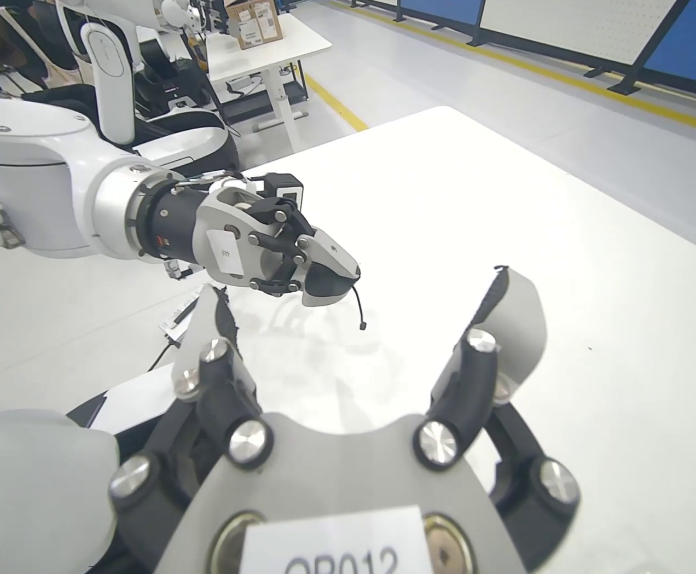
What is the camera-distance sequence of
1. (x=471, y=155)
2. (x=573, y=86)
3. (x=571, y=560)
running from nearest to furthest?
(x=571, y=560) < (x=471, y=155) < (x=573, y=86)

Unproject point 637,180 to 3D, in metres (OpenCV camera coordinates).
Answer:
(1.473, -0.544, 1.202)

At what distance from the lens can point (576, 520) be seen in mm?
206

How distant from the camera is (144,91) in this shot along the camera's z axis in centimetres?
216.2

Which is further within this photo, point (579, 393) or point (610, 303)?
point (610, 303)

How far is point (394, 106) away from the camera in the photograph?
75.15 inches

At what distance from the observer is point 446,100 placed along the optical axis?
1831mm

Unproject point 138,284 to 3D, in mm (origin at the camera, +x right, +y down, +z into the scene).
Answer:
(-1154, -20, 1362)

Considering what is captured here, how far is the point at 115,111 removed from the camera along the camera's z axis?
1.249 meters

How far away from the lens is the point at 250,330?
326mm

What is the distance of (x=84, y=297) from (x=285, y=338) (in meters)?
1.755

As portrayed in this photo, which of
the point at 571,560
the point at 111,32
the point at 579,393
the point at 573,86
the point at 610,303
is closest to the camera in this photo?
the point at 571,560

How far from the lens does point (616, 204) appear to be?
35.9 cm

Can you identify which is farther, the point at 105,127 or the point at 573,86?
the point at 573,86

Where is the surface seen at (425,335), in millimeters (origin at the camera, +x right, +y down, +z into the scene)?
(94, 56, 297)

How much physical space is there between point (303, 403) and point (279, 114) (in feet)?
8.039

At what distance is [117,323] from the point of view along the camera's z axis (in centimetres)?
125.1

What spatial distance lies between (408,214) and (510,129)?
175.6 centimetres

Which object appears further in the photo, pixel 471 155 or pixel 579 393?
pixel 471 155

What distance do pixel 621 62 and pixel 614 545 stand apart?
8.905 ft

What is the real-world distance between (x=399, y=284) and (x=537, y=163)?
13.95 inches

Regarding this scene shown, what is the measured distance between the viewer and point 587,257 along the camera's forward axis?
32.1 cm

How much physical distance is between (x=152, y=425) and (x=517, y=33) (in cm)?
341.4
